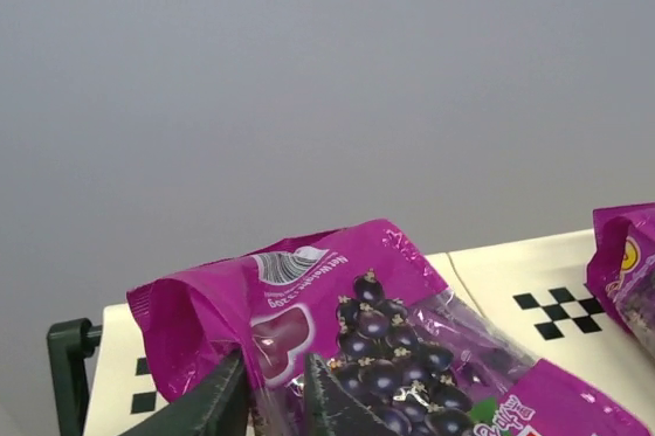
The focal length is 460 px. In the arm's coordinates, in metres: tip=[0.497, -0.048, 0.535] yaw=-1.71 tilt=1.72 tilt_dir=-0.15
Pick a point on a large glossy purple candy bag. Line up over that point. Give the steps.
Large glossy purple candy bag: pixel (627, 269)
Where the gripper would land: (276, 361)
Error right in the image ≈ 0.176 m
Error up in the image ≈ 0.085 m
Image right, in the arm's axes = (cos(yaw), sin(yaw)) = (cos(-1.71), sin(-1.71)) = (-0.139, -0.990)
Image up, in the arm's axes = (-sin(yaw), cos(yaw)) = (0.990, -0.139)
Move = error right · image right + error up · image up = 0.176 · (-0.139, -0.990) + 0.085 · (0.990, -0.139) = (0.060, -0.186) m
New position = tip + move = (0.497, -0.048) + (0.060, -0.186) = (0.557, -0.234) m
Length of the move = √(0.060² + (-0.186)²) = 0.195 m
Lined up before the move (within 0.02 m)? 0.195 ≥ 0.02, so no
